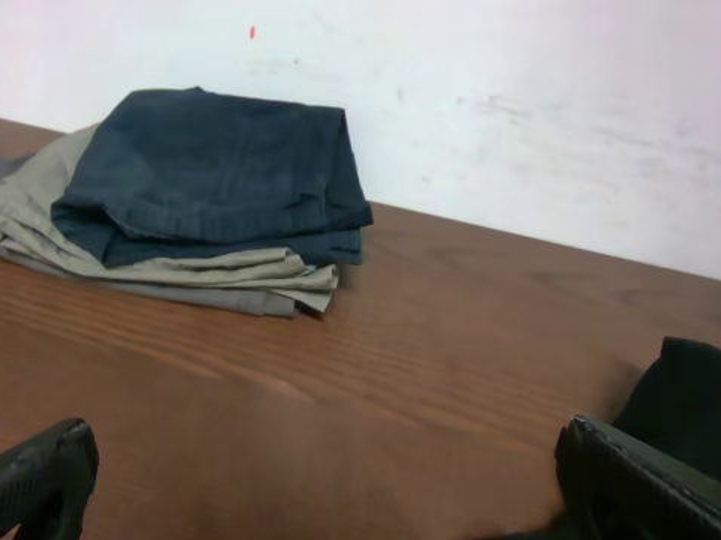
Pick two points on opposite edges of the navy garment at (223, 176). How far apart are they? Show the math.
Physical size ≈ 25.5 cm
Opposite edges: (70, 178), (356, 175)
Apparent size = √((356 - 70)² + (178 - 175)²) = 286 px
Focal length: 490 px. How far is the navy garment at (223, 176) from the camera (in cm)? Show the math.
Depth = focal length × physical size / apparent size = 490 × 25.5 / 286 = 43.7 cm
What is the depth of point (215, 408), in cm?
30.2
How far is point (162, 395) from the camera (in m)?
0.304
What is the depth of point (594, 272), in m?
0.555
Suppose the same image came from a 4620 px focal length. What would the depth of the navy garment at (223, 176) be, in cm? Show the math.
Depth = focal length × physical size / apparent size = 4620 × 25.5 / 286 = 411.9 cm
